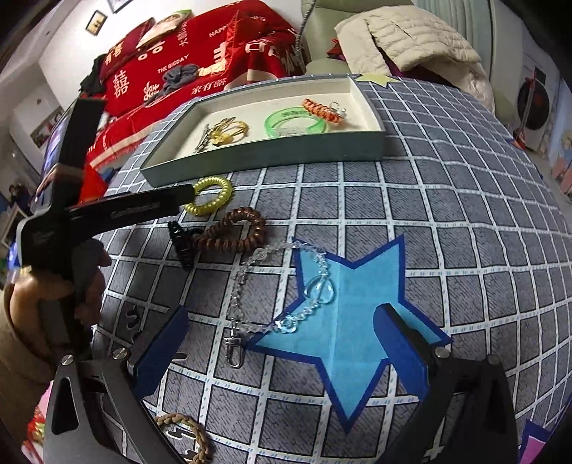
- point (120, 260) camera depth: 204 millimetres
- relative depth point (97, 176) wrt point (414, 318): 325 millimetres
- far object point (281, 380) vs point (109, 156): point (109, 156)
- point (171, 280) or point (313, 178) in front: point (171, 280)
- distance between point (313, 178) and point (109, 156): 1741 millimetres
